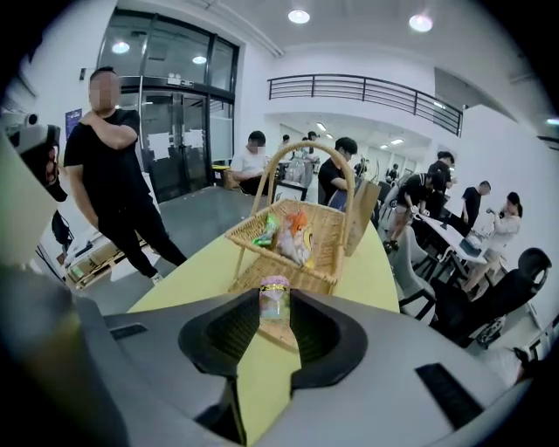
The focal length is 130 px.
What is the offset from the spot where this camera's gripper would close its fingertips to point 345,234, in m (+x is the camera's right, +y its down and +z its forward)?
(0.101, -0.041, 0.062)

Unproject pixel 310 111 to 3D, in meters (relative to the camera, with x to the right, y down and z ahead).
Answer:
(0.971, -3.266, 3.020)

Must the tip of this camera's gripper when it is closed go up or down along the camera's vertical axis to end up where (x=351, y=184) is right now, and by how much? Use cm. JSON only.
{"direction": "up", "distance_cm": 10.5}

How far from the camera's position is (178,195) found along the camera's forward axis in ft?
9.083

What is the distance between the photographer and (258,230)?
0.747 feet

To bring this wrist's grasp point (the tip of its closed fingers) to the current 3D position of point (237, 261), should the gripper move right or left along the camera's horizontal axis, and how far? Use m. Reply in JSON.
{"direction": "left", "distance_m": 0.123}

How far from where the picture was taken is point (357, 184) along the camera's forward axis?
0.392 metres

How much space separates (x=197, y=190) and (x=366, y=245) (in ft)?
12.470

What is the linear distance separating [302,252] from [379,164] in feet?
26.705

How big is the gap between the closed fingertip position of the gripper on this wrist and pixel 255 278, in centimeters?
25.2

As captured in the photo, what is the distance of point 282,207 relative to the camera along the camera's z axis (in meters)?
0.303

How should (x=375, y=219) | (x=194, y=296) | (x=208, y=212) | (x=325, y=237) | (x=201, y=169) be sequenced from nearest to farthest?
(x=325, y=237)
(x=194, y=296)
(x=375, y=219)
(x=208, y=212)
(x=201, y=169)

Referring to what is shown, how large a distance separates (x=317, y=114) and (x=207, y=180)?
3.713 metres

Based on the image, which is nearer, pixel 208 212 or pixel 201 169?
pixel 208 212

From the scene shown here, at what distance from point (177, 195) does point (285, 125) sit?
461.8cm

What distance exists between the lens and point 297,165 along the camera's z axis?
1.711 feet

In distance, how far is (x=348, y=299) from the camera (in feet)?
1.054

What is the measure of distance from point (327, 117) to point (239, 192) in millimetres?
3439

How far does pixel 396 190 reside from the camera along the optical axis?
1.558 m

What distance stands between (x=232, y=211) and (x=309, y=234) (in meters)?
2.383

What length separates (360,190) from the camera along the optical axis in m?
0.369

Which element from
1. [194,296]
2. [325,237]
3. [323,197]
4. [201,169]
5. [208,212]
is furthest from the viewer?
[201,169]

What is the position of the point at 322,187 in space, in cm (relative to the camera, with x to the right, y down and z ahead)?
(50.6, -42.2, 137.3)

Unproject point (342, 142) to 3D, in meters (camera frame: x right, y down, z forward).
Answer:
(0.645, -0.808, 1.085)

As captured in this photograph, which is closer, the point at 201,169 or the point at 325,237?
the point at 325,237

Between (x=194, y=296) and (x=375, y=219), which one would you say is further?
(x=375, y=219)

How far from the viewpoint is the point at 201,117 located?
2448mm
